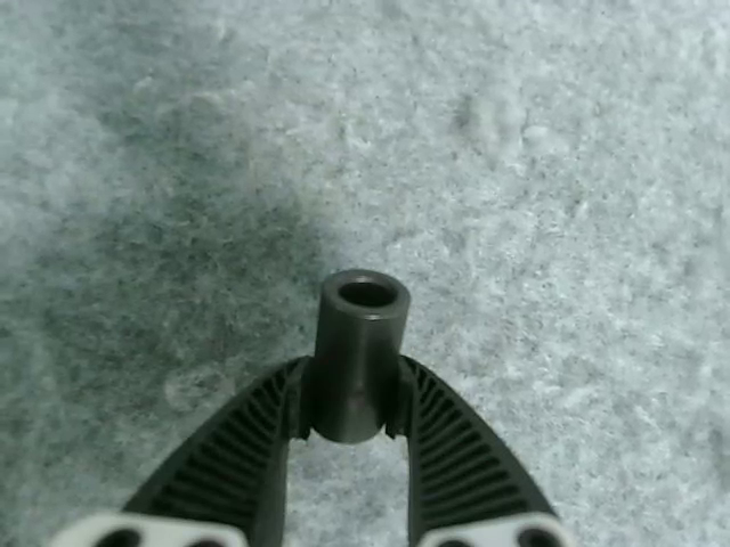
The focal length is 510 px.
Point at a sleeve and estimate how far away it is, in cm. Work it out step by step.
Location: (361, 343)
Edges: (343, 442), (368, 270)
Apparent size = sqrt((368 - 343)**2 + (442 - 270)**2) = 174 px
True size ~ 4.0 cm
Depth = focal length * true size / apparent size = 510 * 4.0 / 174 = 11.7 cm
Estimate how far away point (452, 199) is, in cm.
17.1
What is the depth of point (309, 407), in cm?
11.7
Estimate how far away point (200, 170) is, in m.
0.16
